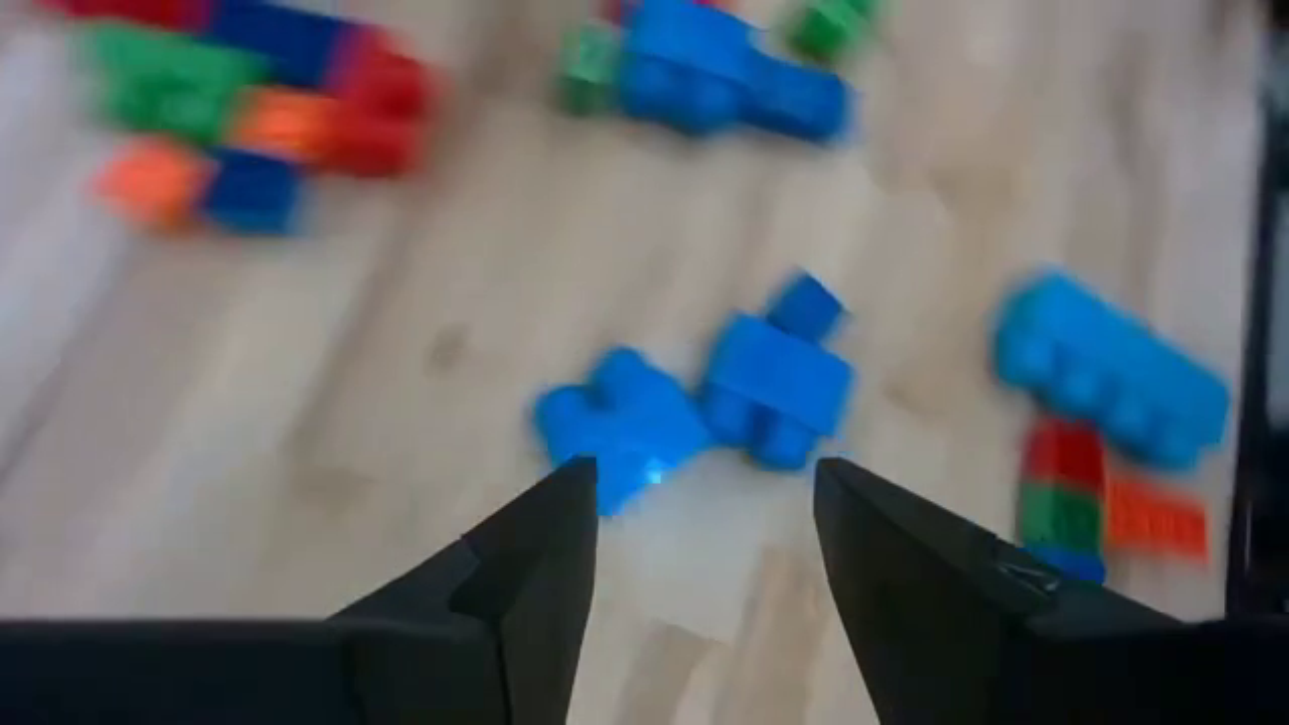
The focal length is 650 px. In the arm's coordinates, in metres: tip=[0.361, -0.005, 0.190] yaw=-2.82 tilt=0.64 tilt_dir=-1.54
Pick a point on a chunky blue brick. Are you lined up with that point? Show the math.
Chunky blue brick: at (1076, 353)
Spot straight below the gripper: (582, 518)
Offset right in the image ≈ 0.256 m
Offset up in the image ≈ 0.086 m
Image right, in the arm's axes = (cos(yaw), sin(yaw)) = (cos(-2.82), sin(-2.82)) = (-0.949, -0.316)
Image up, in the arm's axes = (-sin(yaw), cos(yaw)) = (0.316, -0.949)
Move = offset right × image right + offset up × image up = 0.256 × (-0.949, -0.316) + 0.086 × (0.316, -0.949) = (-0.216, -0.163) m
Target = tip + move = (0.361, -0.005) + (-0.216, -0.163) = (0.145, -0.168) m
Length of the move = √((-0.216)² + (-0.163)²) = 0.271 m
Lined up (within 0.02 m)? 0.271 ≥ 0.02, so no
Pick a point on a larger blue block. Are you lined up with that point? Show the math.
Larger blue block: at (776, 385)
Spot straight below the gripper: (582, 518)
Offset right in the image ≈ 0.084 m
Offset up in the image ≈ 0.059 m
Image right, in the arm's axes = (cos(yaw), sin(yaw)) = (cos(-2.82), sin(-2.82)) = (-0.949, -0.316)
Image up, in the arm's axes = (-sin(yaw), cos(yaw)) = (0.316, -0.949)
Move = offset right × image right + offset up × image up = 0.084 × (-0.949, -0.316) + 0.059 × (0.316, -0.949) = (-0.061, -0.083) m
Target = tip + move = (0.361, -0.005) + (-0.061, -0.083) = (0.300, -0.088) m
Length of the move = √((-0.061)² + (-0.083)²) = 0.103 m
Lined up (within 0.02 m)? 0.103 ≥ 0.02, so no
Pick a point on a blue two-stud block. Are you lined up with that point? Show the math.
Blue two-stud block: at (252, 192)
Spot straight below the gripper: (582, 518)
Offset right in the image ≈ -0.150 m
Offset up in the image ≈ 0.135 m
Image right, in the arm's axes = (cos(yaw), sin(yaw)) = (cos(-2.82), sin(-2.82)) = (-0.949, -0.316)
Image up, in the arm's axes = (-sin(yaw), cos(yaw)) = (0.316, -0.949)
Move = offset right × image right + offset up × image up = -0.150 × (-0.949, -0.316) + 0.135 × (0.316, -0.949) = (0.185, -0.081) m
Target = tip + move = (0.361, -0.005) + (0.185, -0.081) = (0.546, -0.086) m
Length of the move = √(0.185² + (-0.081)²) = 0.202 m
Lined up (within 0.02 m)? 0.202 ≥ 0.02, so no
